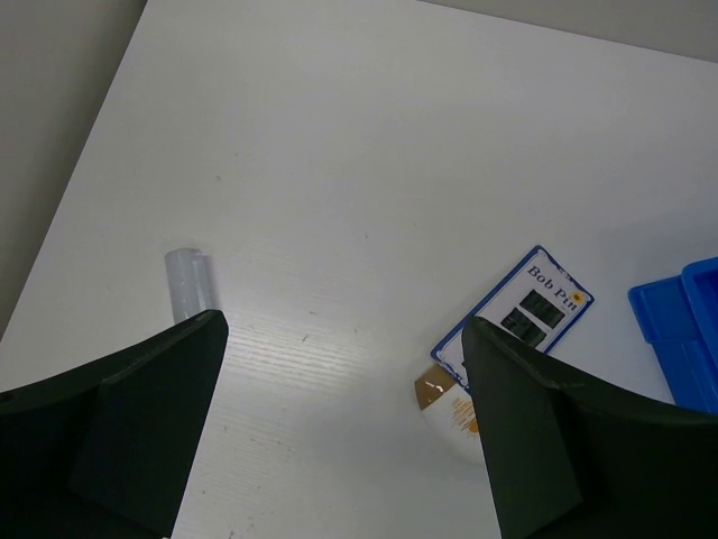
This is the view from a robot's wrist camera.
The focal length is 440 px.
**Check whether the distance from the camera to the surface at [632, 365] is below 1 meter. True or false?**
True.

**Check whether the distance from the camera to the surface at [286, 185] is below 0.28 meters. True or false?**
False.

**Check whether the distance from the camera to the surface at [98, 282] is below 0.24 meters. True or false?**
False.

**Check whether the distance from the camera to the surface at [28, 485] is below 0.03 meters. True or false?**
False.

